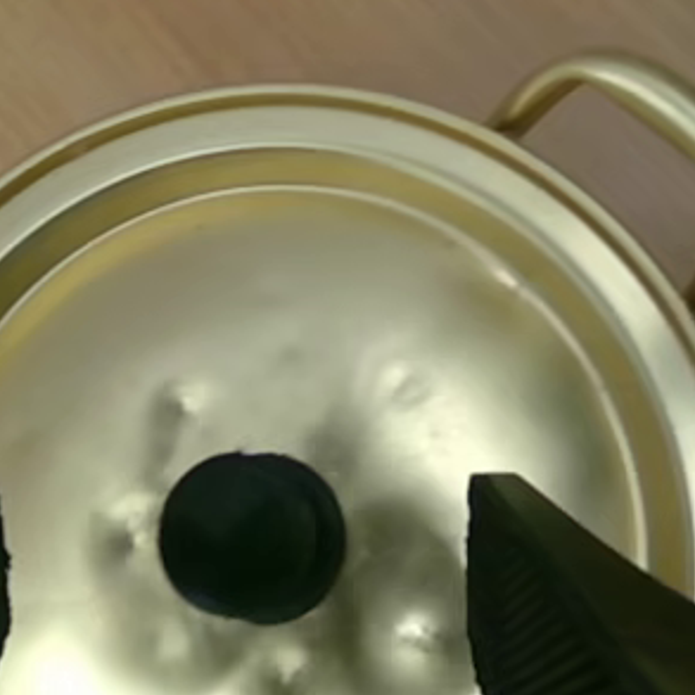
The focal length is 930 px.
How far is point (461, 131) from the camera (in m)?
0.183
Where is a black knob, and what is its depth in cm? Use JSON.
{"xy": [250, 534], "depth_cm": 13.9}
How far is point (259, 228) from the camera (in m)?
0.186
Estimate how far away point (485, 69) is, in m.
0.265
